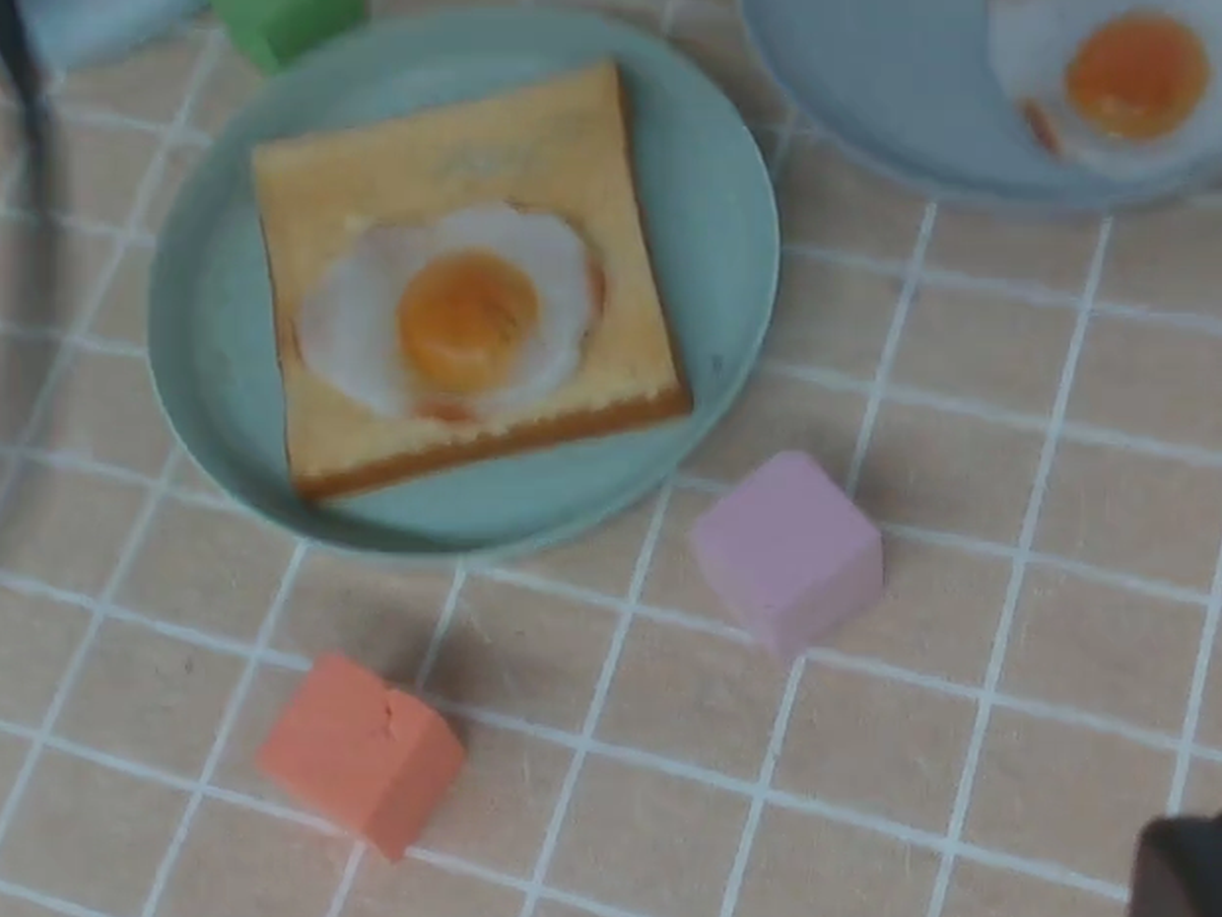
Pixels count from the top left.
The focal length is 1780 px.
how wide the toast at pixel (525, 146) is?
A: 18.0 cm
B: 10.9 cm
B
Judging by the image, how wide do you think the egg at pixel (446, 318) is?
A: 15.5 cm
B: 27.4 cm
C: 8.7 cm
C
